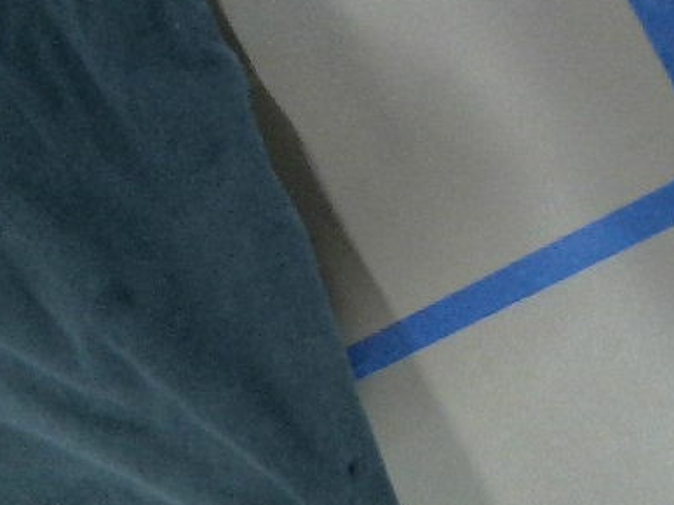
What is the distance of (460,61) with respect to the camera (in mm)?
195

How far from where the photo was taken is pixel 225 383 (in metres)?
0.198

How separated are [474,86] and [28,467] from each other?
174 millimetres

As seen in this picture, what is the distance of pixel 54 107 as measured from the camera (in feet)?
0.679

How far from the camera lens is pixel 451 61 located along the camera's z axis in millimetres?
195

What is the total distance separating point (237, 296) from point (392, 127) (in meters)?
0.058

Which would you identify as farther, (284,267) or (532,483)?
(532,483)

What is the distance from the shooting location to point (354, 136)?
207 millimetres

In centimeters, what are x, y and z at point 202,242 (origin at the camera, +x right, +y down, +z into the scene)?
(-3.3, -0.2, 20.2)

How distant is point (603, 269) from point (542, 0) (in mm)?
67

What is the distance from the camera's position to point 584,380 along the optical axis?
209 mm

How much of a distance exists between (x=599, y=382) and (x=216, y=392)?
99 millimetres

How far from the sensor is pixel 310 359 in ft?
0.647

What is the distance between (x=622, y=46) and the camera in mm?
184

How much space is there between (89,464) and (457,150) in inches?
5.54

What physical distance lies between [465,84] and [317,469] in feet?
0.327

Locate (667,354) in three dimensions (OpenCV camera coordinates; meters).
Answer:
(0.084, 0.026, 0.201)

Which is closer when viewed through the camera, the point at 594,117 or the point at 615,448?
the point at 594,117

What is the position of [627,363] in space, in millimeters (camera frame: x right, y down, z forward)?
(75, 29, 204)

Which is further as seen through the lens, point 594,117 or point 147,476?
point 147,476

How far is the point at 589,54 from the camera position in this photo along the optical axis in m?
0.186
